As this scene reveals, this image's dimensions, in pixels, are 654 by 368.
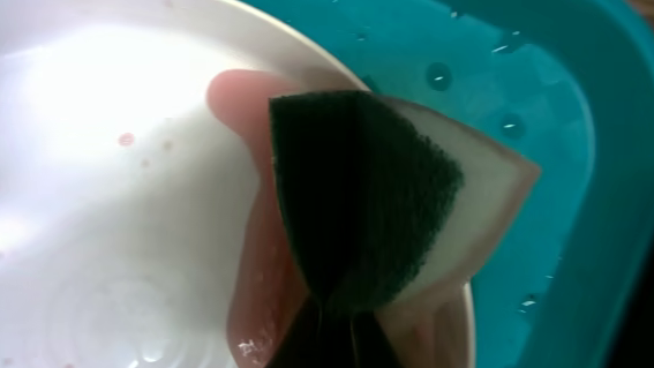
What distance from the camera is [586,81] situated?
0.111 metres

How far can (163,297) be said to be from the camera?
0.108m

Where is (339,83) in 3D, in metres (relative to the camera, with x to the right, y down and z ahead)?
(0.003, -0.027, 0.099)

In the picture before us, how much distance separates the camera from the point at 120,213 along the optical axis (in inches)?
4.22

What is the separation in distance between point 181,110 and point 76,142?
3.1 cm

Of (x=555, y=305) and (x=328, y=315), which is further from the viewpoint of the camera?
(x=555, y=305)

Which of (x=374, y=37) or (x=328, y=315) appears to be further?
(x=374, y=37)

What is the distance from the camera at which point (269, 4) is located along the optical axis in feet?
0.360

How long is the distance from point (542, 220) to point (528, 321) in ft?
0.105

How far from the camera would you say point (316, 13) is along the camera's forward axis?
4.33 inches

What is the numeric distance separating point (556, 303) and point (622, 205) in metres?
0.035

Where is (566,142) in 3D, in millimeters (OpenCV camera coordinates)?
(74, -13, 114)

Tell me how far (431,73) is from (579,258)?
7.2 centimetres

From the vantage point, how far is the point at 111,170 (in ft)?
0.349

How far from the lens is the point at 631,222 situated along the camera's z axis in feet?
0.346

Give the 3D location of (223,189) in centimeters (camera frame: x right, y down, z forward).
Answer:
(-3.0, 0.2, 10.8)

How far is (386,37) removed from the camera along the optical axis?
0.364ft

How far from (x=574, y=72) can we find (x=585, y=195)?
0.038 m

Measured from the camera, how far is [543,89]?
11.3cm
